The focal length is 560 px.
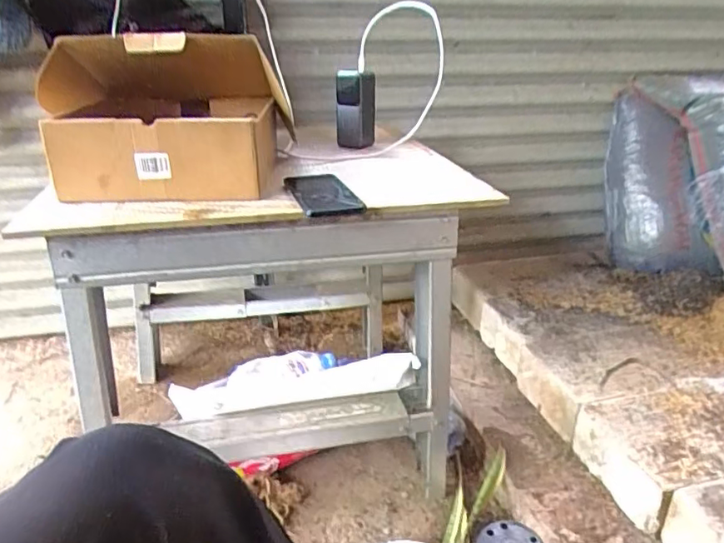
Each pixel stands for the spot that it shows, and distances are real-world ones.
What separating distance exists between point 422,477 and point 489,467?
12.8cm

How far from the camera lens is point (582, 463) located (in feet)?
3.21

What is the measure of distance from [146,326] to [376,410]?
56.0cm

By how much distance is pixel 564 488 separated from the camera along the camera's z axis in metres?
0.92

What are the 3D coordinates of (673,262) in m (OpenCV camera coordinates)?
(0.801, -0.022, 1.452)

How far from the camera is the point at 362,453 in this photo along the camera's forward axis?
3.516ft

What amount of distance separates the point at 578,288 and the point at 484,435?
53.7cm

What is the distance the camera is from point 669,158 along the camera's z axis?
1.45m

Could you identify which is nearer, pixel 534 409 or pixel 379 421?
pixel 379 421

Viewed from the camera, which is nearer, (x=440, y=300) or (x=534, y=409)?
(x=440, y=300)

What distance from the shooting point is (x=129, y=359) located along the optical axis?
1.27m

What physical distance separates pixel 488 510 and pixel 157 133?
76.7cm

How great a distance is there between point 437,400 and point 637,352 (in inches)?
18.64

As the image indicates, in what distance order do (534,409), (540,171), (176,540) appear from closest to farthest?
(176,540)
(534,409)
(540,171)

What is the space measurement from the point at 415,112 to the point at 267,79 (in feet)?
2.23

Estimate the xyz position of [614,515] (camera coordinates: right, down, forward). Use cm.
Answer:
(38.9, 37.4, 86.9)

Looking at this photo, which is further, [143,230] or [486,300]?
[486,300]

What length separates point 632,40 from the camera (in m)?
1.55

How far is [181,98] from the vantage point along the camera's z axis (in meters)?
0.73

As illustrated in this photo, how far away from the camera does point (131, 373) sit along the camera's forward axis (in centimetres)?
126.5

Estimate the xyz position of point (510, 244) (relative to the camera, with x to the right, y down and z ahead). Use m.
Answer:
(0.419, -0.076, 1.593)

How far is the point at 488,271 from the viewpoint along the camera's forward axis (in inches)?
57.85

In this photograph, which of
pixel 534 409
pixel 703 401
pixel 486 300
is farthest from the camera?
pixel 486 300
